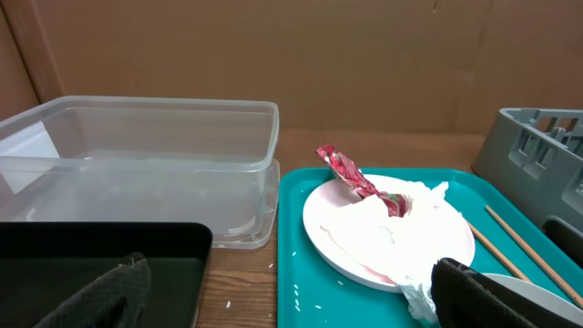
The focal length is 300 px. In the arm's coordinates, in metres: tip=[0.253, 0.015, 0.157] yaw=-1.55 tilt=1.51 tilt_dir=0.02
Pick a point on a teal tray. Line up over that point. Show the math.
Teal tray: at (357, 305)
Going straight down, the gripper lands: below the image
Offset right in the image ≈ 0.067 m
Offset up in the image ≈ 0.104 m
Image right, in the arm's axes = (cos(yaw), sin(yaw)) = (cos(-1.55), sin(-1.55)) = (0.021, -1.000)
Image up, in the arm's axes = (-sin(yaw), cos(yaw)) = (1.000, 0.021)
Move = offset right × image right + offset up × image up = 0.067 × (0.021, -1.000) + 0.104 × (1.000, 0.021) = (0.105, -0.065) m
Target = tip + move = (0.253, 0.015) + (0.105, -0.065) = (0.358, -0.050) m
Length of the move = √(0.105² + (-0.065)²) = 0.123 m
Lined up before the move (within 0.02 m)? 0.123 ≥ 0.02, so no
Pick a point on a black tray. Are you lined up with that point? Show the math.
Black tray: at (57, 254)
Going straight down, the gripper lands: below the image
Offset right in the image ≈ -0.233 m
Offset up in the image ≈ 0.147 m
Image right, in the arm's axes = (cos(yaw), sin(yaw)) = (cos(-1.55), sin(-1.55)) = (0.021, -1.000)
Image up, in the arm's axes = (-sin(yaw), cos(yaw)) = (1.000, 0.021)
Move = offset right × image right + offset up × image up = -0.233 × (0.021, -1.000) + 0.147 × (1.000, 0.021) = (0.142, 0.236) m
Target = tip + move = (0.253, 0.015) + (0.142, 0.236) = (0.395, 0.251) m
Length of the move = √(0.142² + 0.236²) = 0.275 m
Lined up (within 0.02 m)? 0.275 ≥ 0.02, so no
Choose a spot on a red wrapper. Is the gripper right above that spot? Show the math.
Red wrapper: at (342, 167)
Going straight down, the gripper lands: below the image
Offset right in the image ≈ 0.068 m
Offset up in the image ≈ 0.261 m
Image right, in the arm's axes = (cos(yaw), sin(yaw)) = (cos(-1.55), sin(-1.55)) = (0.021, -1.000)
Image up, in the arm's axes = (-sin(yaw), cos(yaw)) = (1.000, 0.021)
Move = offset right × image right + offset up × image up = 0.068 × (0.021, -1.000) + 0.261 × (1.000, 0.021) = (0.262, -0.063) m
Target = tip + move = (0.253, 0.015) + (0.262, -0.063) = (0.515, -0.048) m
Length of the move = √(0.262² + (-0.063)²) = 0.269 m
Lined up (within 0.02 m)? 0.269 ≥ 0.02, so no
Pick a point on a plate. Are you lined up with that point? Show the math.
Plate: at (332, 195)
Going straight down, the gripper lands: below the image
Offset right in the image ≈ 0.059 m
Offset up in the image ≈ 0.251 m
Image right, in the arm's axes = (cos(yaw), sin(yaw)) = (cos(-1.55), sin(-1.55)) = (0.021, -1.000)
Image up, in the arm's axes = (-sin(yaw), cos(yaw)) = (1.000, 0.021)
Move = offset right × image right + offset up × image up = 0.059 × (0.021, -1.000) + 0.251 × (1.000, 0.021) = (0.252, -0.054) m
Target = tip + move = (0.253, 0.015) + (0.252, -0.054) = (0.505, -0.039) m
Length of the move = √(0.252² + (-0.054)²) = 0.258 m
Lined up (within 0.02 m)? 0.258 ≥ 0.02, so no
